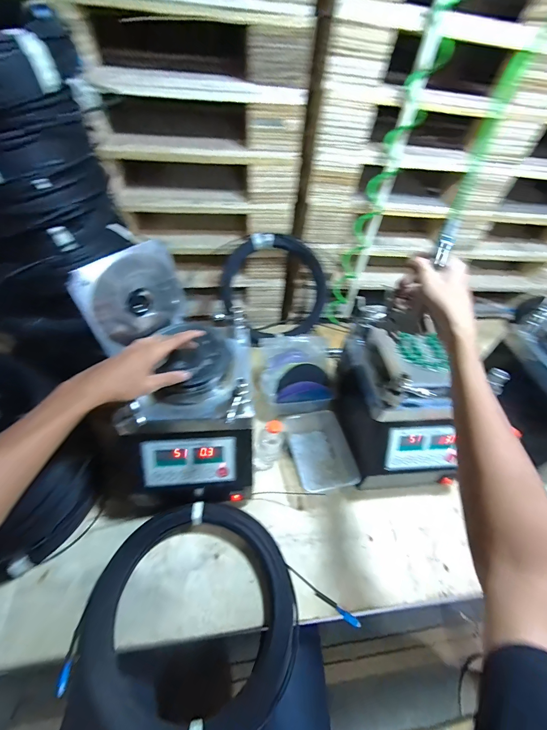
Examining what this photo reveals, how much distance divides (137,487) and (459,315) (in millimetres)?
616

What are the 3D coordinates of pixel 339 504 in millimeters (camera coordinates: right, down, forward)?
(135, 288, 631)

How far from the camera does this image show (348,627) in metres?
1.05

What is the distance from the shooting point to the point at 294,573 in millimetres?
554

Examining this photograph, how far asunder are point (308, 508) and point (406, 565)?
0.20 m

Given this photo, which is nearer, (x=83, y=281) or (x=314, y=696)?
(x=83, y=281)

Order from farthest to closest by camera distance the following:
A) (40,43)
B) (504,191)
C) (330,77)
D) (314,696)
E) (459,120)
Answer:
(504,191)
(459,120)
(330,77)
(314,696)
(40,43)

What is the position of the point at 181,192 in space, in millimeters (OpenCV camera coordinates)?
(-257, -483, 858)

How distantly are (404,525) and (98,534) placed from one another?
1.935 feet

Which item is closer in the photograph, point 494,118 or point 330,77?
point 330,77

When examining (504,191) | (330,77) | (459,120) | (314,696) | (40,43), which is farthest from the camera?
(504,191)

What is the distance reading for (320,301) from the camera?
0.94 meters

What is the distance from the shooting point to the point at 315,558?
574mm

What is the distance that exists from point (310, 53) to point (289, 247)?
1.294 feet

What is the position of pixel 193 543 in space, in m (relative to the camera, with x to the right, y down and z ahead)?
(-0.148, 0.331, 0.569)

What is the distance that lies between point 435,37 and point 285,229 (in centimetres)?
46.6

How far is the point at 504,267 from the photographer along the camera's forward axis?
107.2cm

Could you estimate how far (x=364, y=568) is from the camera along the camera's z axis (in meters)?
0.57

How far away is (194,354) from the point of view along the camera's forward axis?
1.774 feet

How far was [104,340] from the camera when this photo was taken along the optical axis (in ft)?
1.63

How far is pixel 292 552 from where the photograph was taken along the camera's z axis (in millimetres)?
578

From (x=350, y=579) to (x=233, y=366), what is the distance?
1.442 feet

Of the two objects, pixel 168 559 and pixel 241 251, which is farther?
pixel 241 251
